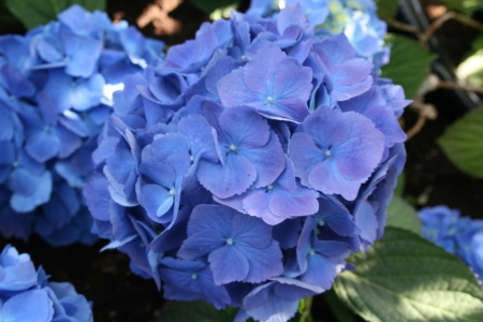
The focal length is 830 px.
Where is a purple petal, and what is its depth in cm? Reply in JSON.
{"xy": [227, 176], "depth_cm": 37.5}
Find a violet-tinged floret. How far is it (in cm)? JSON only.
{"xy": [336, 151], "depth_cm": 38.8}
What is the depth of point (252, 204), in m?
0.371
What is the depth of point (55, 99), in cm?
50.8
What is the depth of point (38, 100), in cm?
50.9
